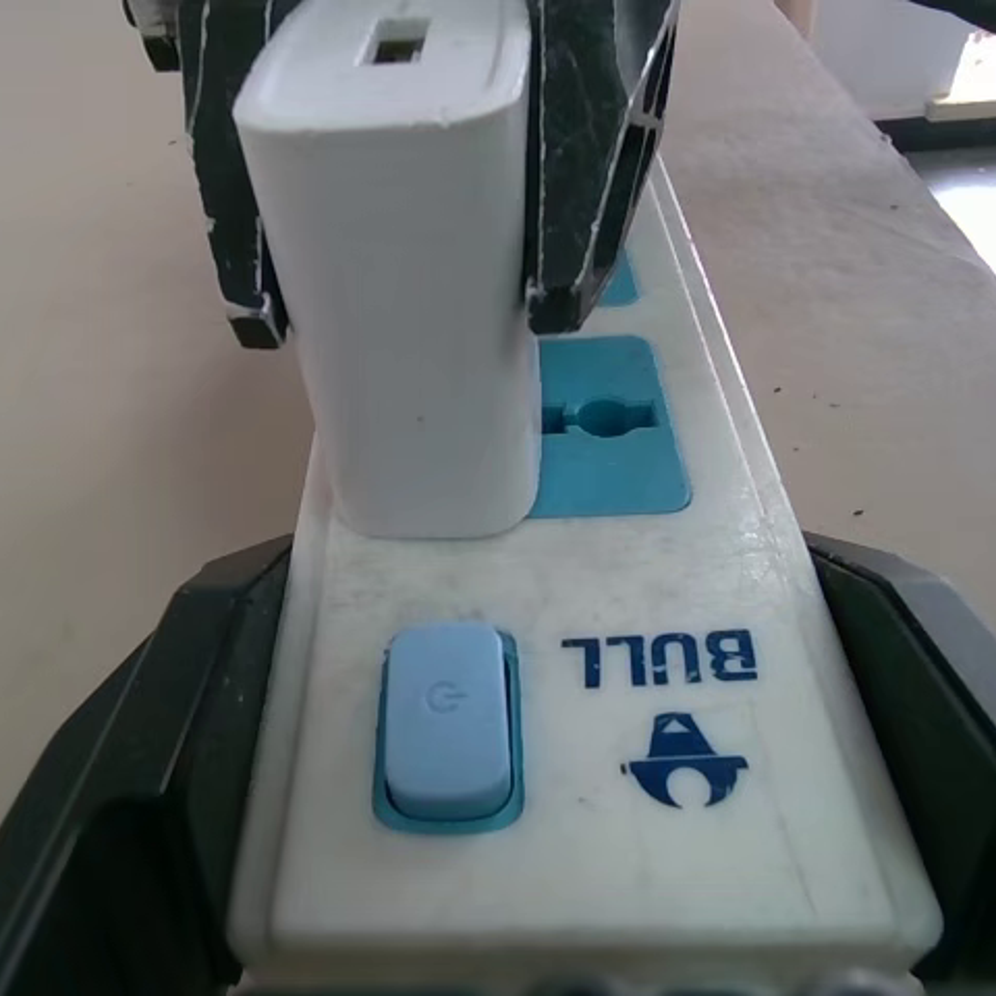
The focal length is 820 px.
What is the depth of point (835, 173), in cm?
20.6
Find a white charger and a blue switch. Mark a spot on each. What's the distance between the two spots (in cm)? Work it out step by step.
White charger: pixel (407, 312), depth: about 6.9 cm
Blue switch: pixel (449, 727), depth: about 7.4 cm
Gap in the image plane: about 3.6 cm
Depth gap = 7.4 - 6.9 = 0.5 cm
Total distance = sqrt(gap in the image plane^2 + depth gap^2) = sqrt(3.6^2 + 0.5^2) = 3.6 cm
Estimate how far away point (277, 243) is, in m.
0.067
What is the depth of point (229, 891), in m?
0.068
